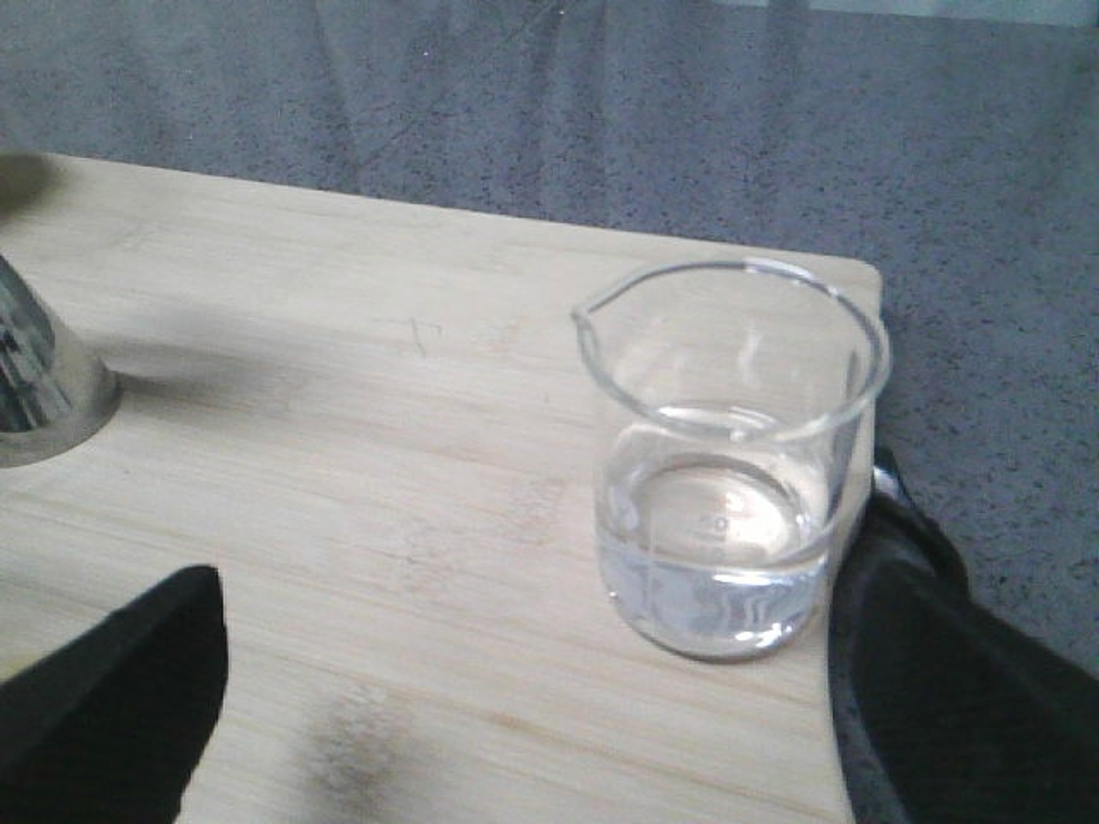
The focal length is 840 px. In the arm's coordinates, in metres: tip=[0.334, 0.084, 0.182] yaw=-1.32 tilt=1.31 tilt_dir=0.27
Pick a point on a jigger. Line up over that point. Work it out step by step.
Jigger: pixel (59, 393)
Spot straight below the gripper: (579, 775)
Offset right in the image ~ -0.122 m
Offset up in the image ~ 0.094 m
Image right, in the arm's axes = (cos(yaw), sin(yaw)) = (cos(-1.32), sin(-1.32)) = (0.248, -0.969)
Image up, in the arm's axes = (-sin(yaw), cos(yaw)) = (0.969, 0.248)
Move = offset right * image right + offset up * image up = -0.122 * (0.248, -0.969) + 0.094 * (0.969, 0.248) = (0.061, 0.142) m
Target = tip + move = (0.334, 0.084) + (0.061, 0.142) = (0.395, 0.226) m
Length of the move = sqrt(0.061**2 + 0.142**2) = 0.155 m
Lined up before the move (within 0.02 m)? 0.155 >= 0.02, so no
